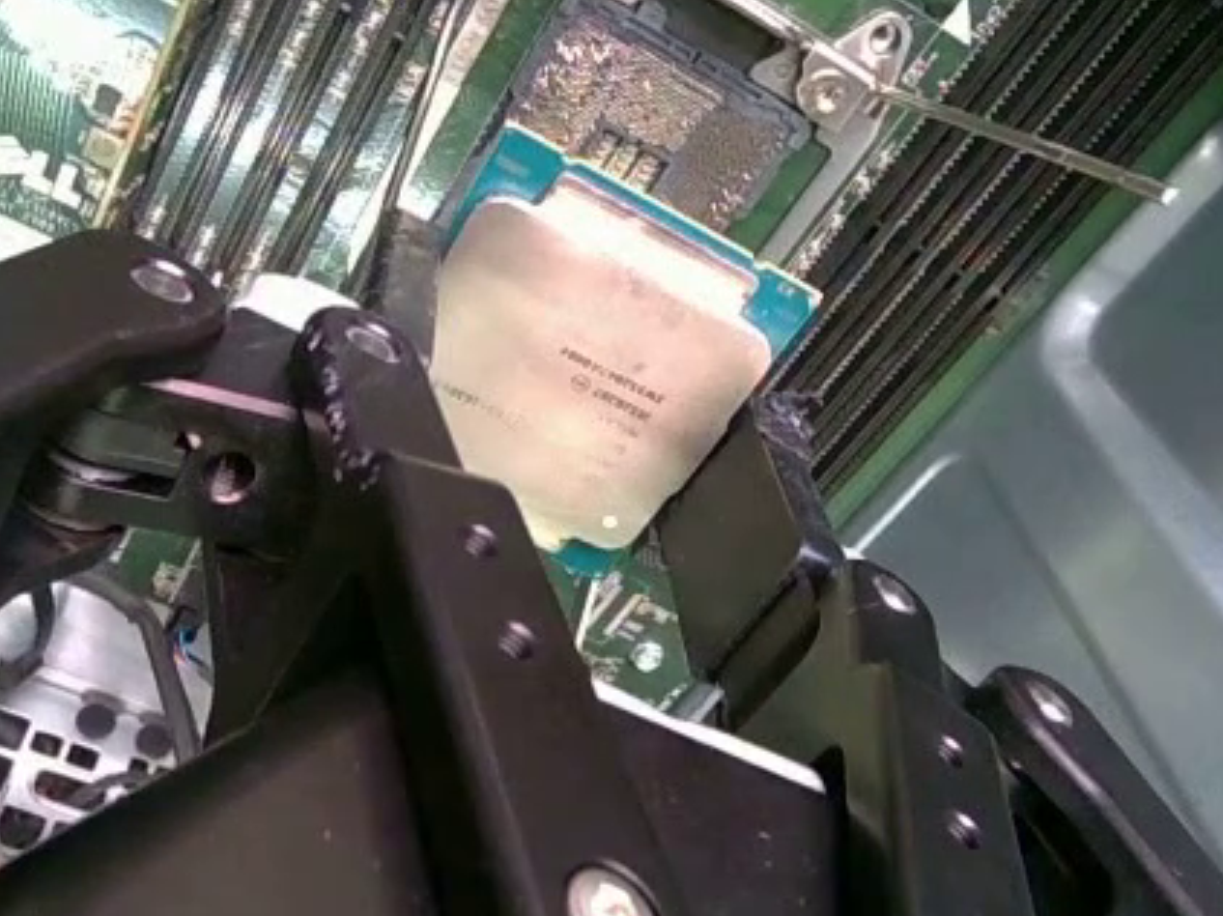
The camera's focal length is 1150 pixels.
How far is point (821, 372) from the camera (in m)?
0.237
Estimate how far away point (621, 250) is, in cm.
13.6
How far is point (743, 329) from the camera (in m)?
0.140
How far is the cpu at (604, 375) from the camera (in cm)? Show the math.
Physical span: about 4.1 cm
Endpoints: (438, 284), (717, 438)
Apparent span = sqrt((717 - 438)^2 + (438 - 284)^2) = 319 px
Depth = focal length * physical span / apparent span = 1150 * 4.1 / 319 = 14.8 cm
